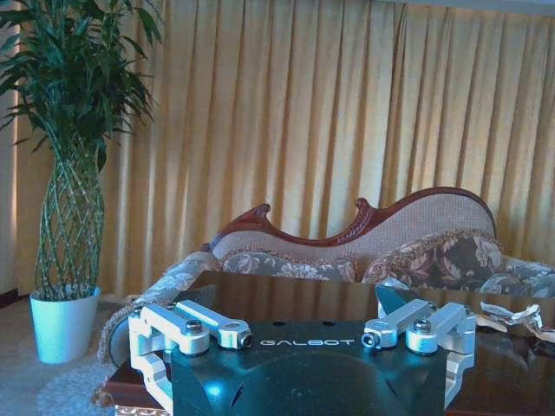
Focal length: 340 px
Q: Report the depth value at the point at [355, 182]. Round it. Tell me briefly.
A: In camera coordinates, the point at [355, 182] has a depth of 2.50 meters.
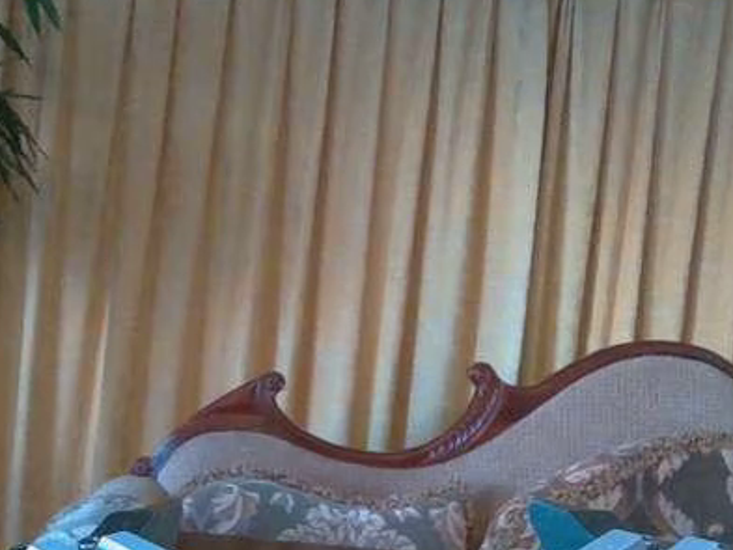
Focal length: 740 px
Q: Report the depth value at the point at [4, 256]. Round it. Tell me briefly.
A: In camera coordinates, the point at [4, 256] has a depth of 2.38 meters.
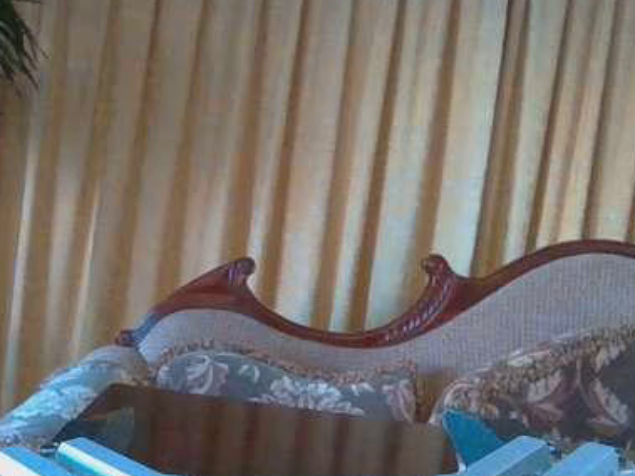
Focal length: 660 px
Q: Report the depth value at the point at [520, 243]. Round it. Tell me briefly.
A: In camera coordinates, the point at [520, 243] has a depth of 2.56 meters.
